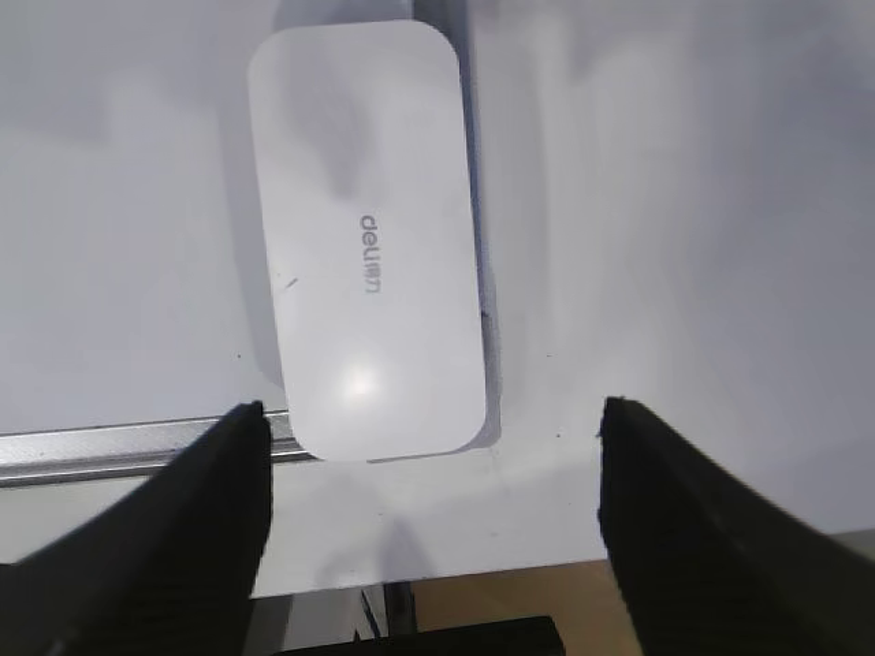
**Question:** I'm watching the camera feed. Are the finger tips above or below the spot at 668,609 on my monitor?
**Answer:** Above.

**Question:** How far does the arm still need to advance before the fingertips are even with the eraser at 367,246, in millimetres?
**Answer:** 90 mm.

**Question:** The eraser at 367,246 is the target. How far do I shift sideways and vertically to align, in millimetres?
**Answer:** 18 mm left, 6 mm up.

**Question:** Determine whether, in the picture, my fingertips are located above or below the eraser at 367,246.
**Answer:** Below.

